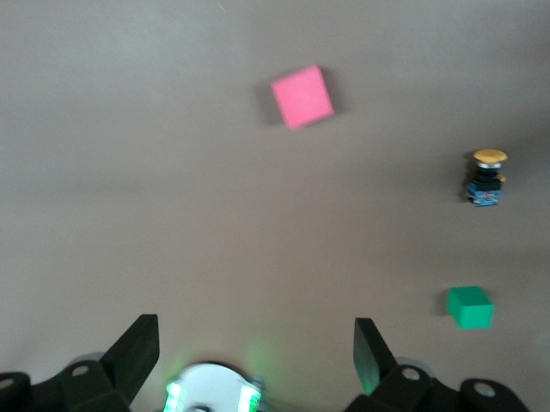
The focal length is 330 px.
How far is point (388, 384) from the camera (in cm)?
9.9
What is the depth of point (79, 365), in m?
0.105
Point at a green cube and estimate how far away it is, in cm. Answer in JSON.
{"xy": [470, 306], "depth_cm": 54.3}
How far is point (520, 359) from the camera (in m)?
0.648
